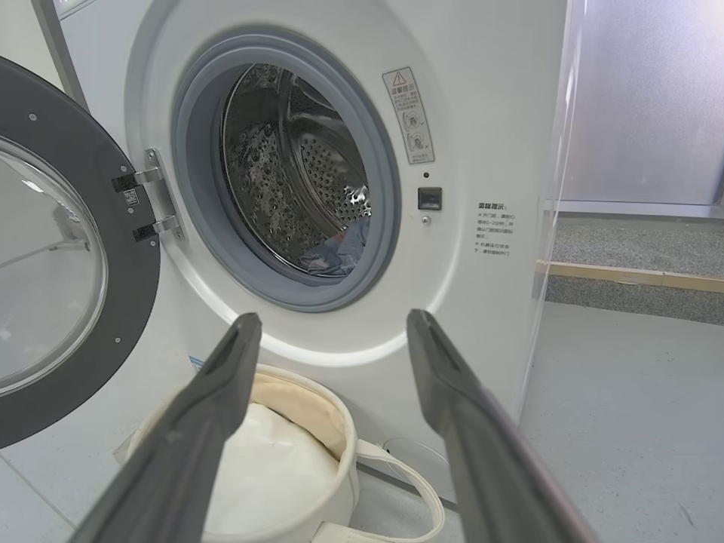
- Please compute the straight-line distance between point column 187, row 78 and point column 200, row 299. Give it in cm. Digits only.
= 34.3
- distance from camera to point column 187, row 78? Give it in cm. Digits only.
= 42.1
- Depth to point column 284, row 181, please. Give it in cm. Digits only.
= 81.1
